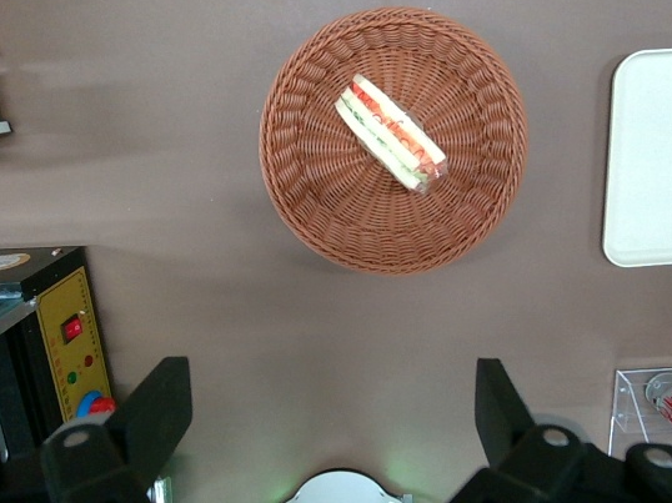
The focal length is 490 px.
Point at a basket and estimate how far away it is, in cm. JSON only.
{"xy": [332, 194], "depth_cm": 58.3}
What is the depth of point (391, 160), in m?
0.473
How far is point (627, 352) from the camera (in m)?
0.659
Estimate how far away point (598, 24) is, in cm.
54.8
